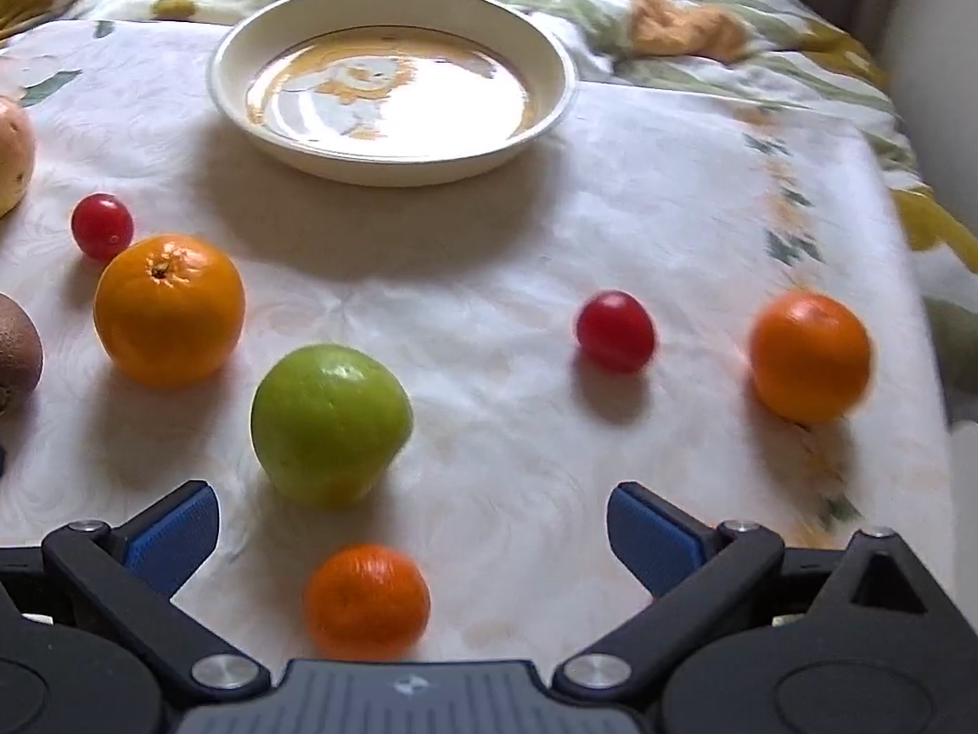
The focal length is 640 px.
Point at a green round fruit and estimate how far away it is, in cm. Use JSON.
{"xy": [329, 424], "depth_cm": 17.8}
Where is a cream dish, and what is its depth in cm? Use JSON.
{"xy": [556, 71], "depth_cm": 31.9}
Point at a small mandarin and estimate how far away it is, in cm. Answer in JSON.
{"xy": [366, 602], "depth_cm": 16.1}
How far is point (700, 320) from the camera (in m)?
0.259
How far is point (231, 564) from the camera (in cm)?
19.2
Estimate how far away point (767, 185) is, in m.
0.317
